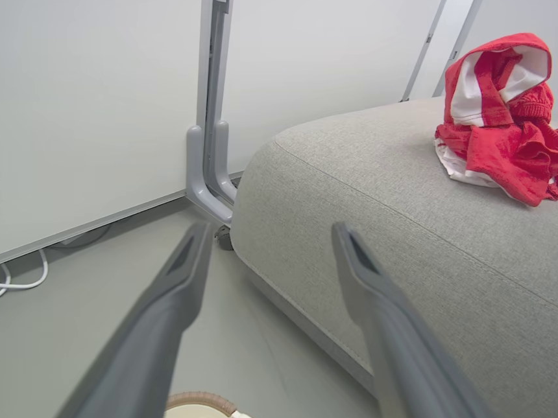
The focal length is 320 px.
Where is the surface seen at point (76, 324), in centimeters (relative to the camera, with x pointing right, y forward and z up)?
(-35.0, 54.5, -20.1)

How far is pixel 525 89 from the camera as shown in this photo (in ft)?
1.200

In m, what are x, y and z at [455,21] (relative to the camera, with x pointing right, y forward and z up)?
(0.732, 1.276, 0.779)

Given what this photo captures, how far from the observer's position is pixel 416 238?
1.153 ft

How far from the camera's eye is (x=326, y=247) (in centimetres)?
41.9

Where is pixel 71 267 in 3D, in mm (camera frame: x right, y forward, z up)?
(-420, 639, -120)

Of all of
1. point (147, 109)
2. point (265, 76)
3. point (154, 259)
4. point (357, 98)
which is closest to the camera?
point (147, 109)

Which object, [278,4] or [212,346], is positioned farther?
[278,4]

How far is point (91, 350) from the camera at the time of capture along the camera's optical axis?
51.2cm

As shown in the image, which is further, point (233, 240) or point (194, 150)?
point (194, 150)

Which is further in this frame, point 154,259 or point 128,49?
point 154,259

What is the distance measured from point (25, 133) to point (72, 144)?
2.82 inches

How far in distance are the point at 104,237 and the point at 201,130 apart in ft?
1.083

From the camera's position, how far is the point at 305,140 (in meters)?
0.486

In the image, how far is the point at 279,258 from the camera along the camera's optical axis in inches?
19.53

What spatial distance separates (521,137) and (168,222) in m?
0.729

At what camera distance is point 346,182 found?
1.348ft

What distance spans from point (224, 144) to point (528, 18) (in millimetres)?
1203

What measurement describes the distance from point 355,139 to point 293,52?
46.7cm

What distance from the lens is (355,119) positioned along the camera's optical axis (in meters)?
0.568

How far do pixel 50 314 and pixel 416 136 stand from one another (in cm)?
69.7

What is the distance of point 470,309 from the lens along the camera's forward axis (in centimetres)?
31.7

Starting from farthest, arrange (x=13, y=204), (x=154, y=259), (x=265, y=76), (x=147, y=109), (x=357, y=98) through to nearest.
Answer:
(x=357, y=98) > (x=265, y=76) > (x=154, y=259) > (x=147, y=109) > (x=13, y=204)
